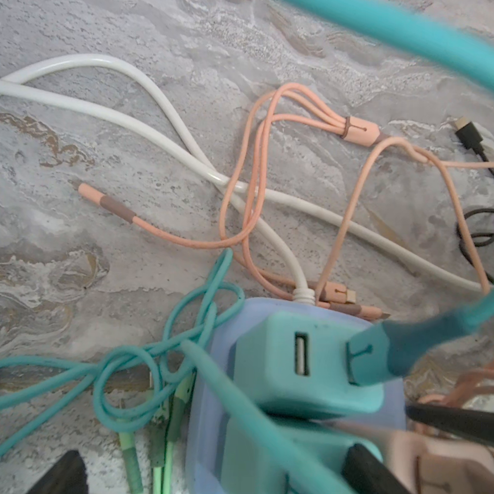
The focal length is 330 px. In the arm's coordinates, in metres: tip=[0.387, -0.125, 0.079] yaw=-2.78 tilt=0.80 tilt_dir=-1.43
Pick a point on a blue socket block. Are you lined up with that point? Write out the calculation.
Blue socket block: pixel (289, 372)
Spot straight below the gripper: (193, 448)
Error right in the picture ≈ 0.022 m
Error up in the picture ≈ 0.024 m
Picture right, in the arm's axes = (cos(yaw), sin(yaw)) = (cos(-2.78), sin(-2.78)) = (-0.935, -0.354)
Picture up, in the arm's axes = (-sin(yaw), cos(yaw)) = (0.354, -0.935)
Move = error right * picture right + error up * picture up = 0.022 * (-0.935, -0.354) + 0.024 * (0.354, -0.935) = (-0.012, -0.030) m
Goal = tip + move = (0.387, -0.125) + (-0.012, -0.030) = (0.375, -0.155) m
Distance to move = sqrt((-0.012)^2 + (-0.030)^2) = 0.032 m
Lined up (within 0.02 m)? 0.032 >= 0.02, so no
